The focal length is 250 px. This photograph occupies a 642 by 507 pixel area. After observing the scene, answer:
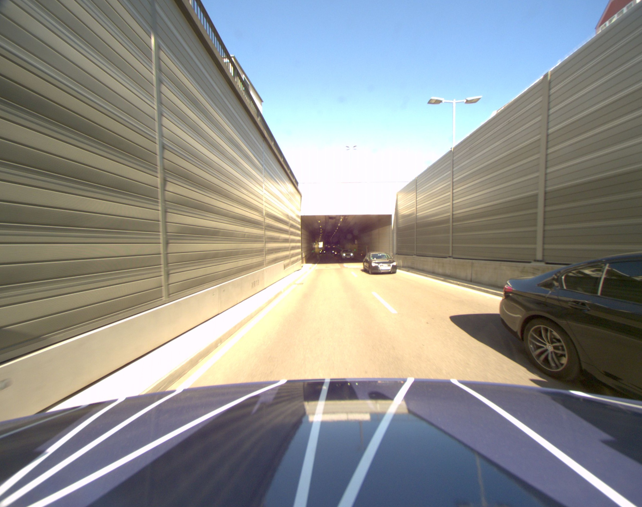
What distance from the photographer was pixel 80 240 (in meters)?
2.70

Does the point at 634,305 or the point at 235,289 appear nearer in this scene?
the point at 634,305

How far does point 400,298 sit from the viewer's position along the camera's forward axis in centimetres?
819

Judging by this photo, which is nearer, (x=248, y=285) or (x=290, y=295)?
(x=248, y=285)

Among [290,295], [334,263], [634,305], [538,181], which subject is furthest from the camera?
[334,263]

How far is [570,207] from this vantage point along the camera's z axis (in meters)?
5.64

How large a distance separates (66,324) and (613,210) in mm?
8852

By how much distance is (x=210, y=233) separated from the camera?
18.1ft

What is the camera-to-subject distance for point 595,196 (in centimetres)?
509

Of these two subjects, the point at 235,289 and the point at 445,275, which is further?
the point at 445,275

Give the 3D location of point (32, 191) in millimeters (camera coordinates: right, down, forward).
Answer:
(-2585, -556, 2290)

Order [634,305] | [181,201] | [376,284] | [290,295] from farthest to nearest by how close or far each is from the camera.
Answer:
[376,284], [290,295], [181,201], [634,305]

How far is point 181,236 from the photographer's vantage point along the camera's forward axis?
177 inches

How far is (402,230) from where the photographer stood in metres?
19.7

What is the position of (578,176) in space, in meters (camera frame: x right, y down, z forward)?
(5.88, -1.74, 5.43)

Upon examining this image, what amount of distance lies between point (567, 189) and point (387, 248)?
1782cm

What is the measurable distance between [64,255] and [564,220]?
9.14 m

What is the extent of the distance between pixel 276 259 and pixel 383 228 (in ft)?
52.7

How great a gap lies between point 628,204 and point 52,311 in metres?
8.82

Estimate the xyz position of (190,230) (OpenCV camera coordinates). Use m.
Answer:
(-2.48, -0.44, 4.77)

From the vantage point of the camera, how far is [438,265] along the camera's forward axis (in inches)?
497

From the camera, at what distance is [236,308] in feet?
22.6

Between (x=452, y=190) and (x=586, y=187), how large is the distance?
20.1ft
